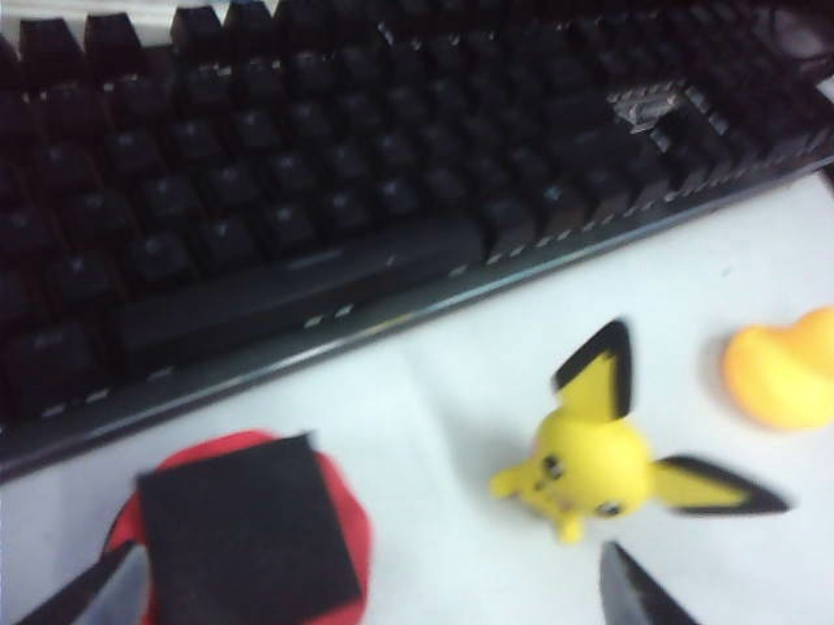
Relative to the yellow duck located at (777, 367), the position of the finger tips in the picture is lower.
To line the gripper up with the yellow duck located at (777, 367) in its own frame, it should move 13.3 cm right and 4.1 cm down.
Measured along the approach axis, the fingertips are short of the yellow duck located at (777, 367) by 11.4 cm.
